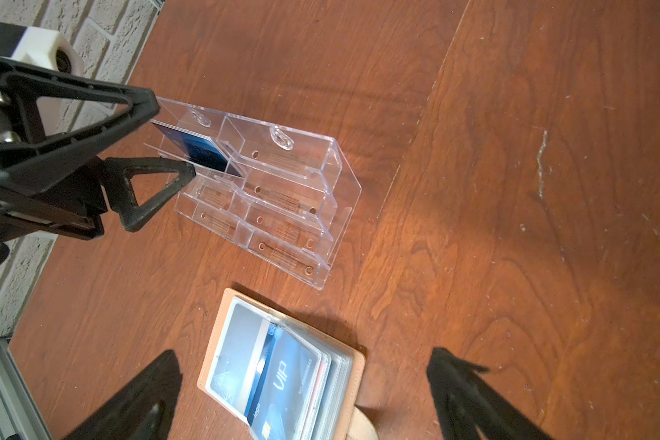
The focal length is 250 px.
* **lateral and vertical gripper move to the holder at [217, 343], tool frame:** left by 3.9 inches, down by 5.8 inches
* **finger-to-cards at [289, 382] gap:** 5.5 inches
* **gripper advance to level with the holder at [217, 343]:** 5.0 inches
